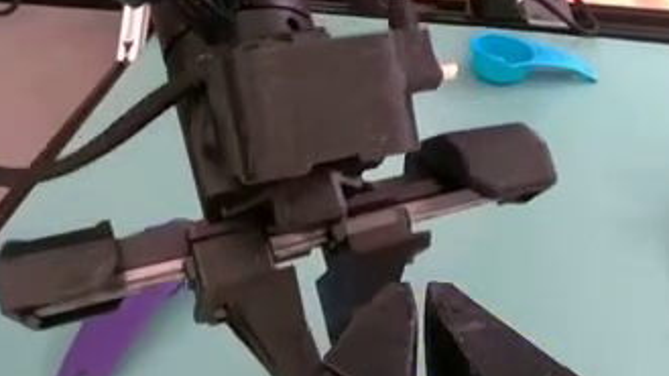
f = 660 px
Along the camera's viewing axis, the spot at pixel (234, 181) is 0.204 m out.
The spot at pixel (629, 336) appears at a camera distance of 0.401 m.
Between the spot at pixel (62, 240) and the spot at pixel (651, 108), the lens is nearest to the spot at pixel (62, 240).
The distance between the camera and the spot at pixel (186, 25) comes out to 0.228 m.
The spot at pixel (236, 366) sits 0.387 m from the camera.
